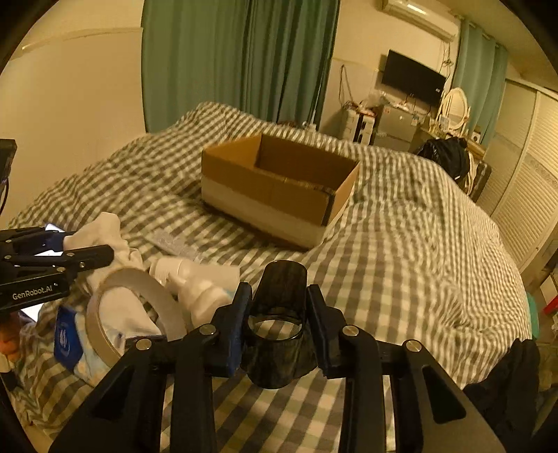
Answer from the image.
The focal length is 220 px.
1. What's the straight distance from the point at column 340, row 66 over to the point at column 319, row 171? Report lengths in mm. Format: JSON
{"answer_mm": 2129}
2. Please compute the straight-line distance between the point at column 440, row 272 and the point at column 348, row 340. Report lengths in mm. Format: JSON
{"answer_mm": 313}
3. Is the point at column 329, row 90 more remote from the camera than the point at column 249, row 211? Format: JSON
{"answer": true}
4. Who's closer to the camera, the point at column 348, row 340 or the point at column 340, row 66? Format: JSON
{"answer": "point at column 348, row 340"}
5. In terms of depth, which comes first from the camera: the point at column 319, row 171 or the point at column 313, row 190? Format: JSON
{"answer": "point at column 313, row 190"}
